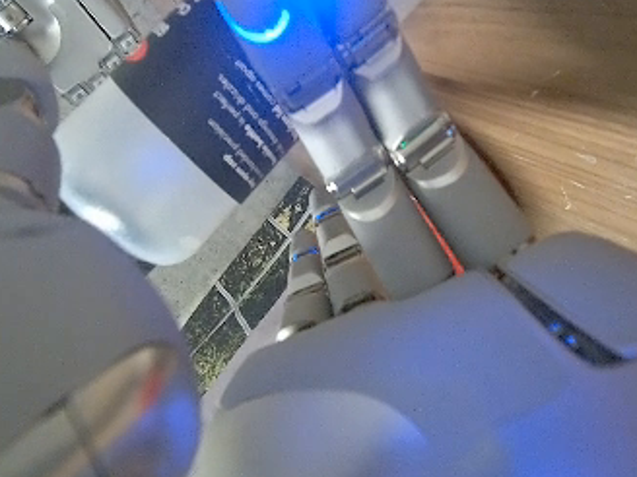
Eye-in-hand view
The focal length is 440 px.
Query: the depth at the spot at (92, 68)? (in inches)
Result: 15.4
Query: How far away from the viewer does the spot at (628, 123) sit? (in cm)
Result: 14.5
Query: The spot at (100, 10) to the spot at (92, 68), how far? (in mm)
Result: 46
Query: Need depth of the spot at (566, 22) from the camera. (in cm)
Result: 13.2
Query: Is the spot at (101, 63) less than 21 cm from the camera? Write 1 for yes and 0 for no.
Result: 0
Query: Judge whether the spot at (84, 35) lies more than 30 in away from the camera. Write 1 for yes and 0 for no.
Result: 0
